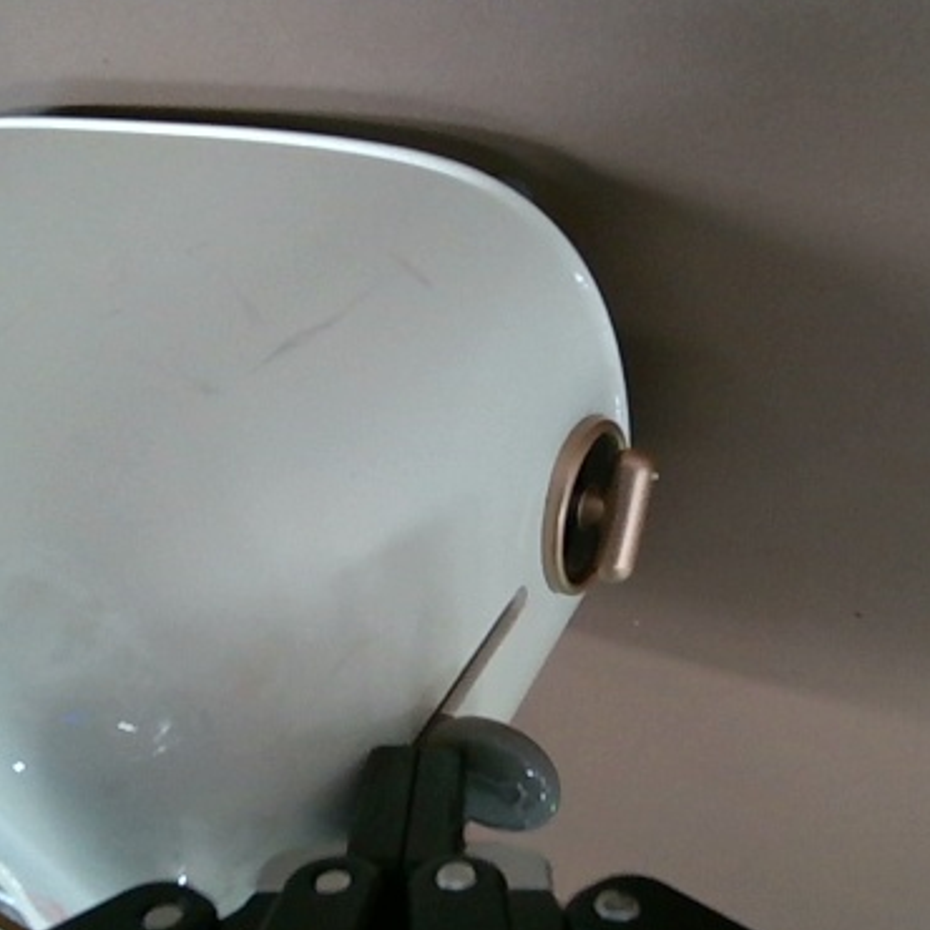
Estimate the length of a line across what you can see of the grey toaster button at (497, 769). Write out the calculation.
Physical size ≈ 2.0 cm
Opposite edges: (472, 717), (527, 830)
Size in the image = √((527 - 472)² + (830 - 717)²) = 126 px
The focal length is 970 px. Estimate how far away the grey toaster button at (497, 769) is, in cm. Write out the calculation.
Depth = focal length · physical size / size in the image = 970 · 2.0 / 126 = 15.4 cm
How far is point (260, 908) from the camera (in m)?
0.109
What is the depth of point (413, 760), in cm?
14.6
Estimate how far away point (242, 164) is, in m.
0.207
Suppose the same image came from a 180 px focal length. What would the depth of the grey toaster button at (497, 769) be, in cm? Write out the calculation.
Depth = focal length · physical size / size in the image = 180 · 2.0 / 126 = 2.9 cm
